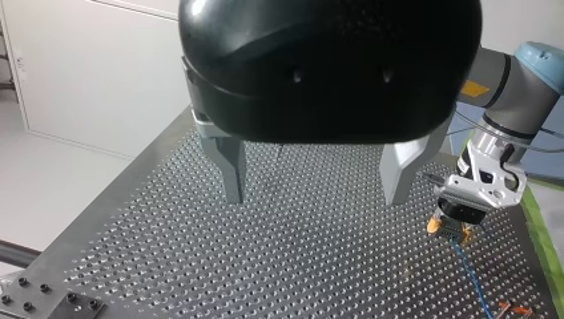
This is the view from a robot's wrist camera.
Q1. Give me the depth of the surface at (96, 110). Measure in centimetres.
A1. That's 182.6 centimetres.

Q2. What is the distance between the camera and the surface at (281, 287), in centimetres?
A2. Approximately 60.1 centimetres.

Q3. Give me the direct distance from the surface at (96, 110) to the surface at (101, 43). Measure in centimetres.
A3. Around 33.0 centimetres, point to point.

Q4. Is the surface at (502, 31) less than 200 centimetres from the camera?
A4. yes

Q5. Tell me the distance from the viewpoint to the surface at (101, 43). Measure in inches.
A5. I'd estimate 64.3 inches.

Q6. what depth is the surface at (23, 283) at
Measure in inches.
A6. I'd estimate 20.8 inches.

